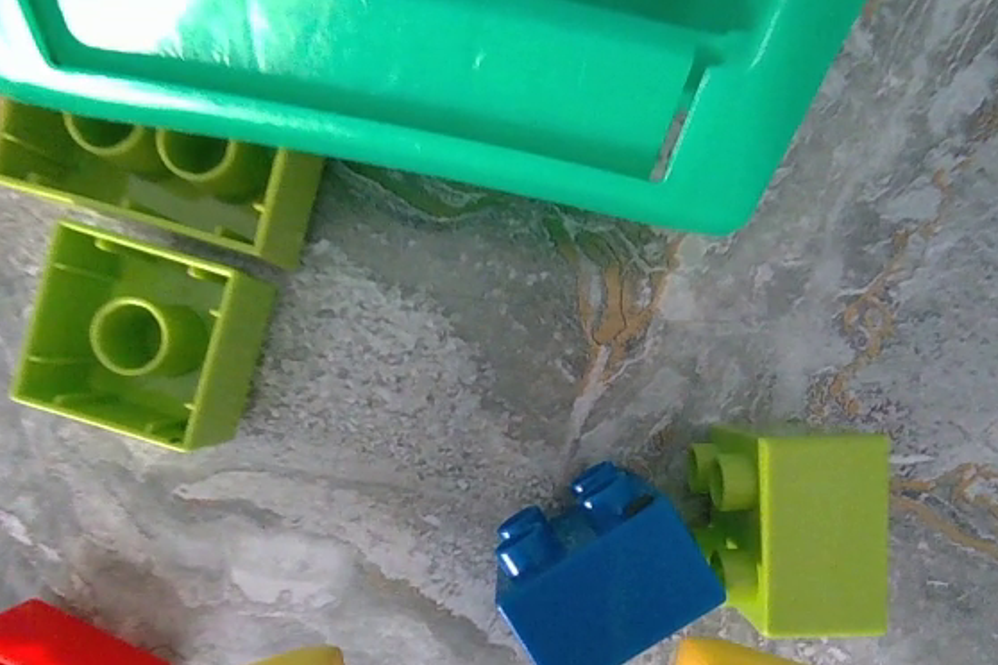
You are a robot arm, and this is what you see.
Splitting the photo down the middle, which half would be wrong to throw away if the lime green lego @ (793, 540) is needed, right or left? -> Right
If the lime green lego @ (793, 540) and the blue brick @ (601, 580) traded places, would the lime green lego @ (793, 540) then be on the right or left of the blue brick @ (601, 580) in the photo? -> Left
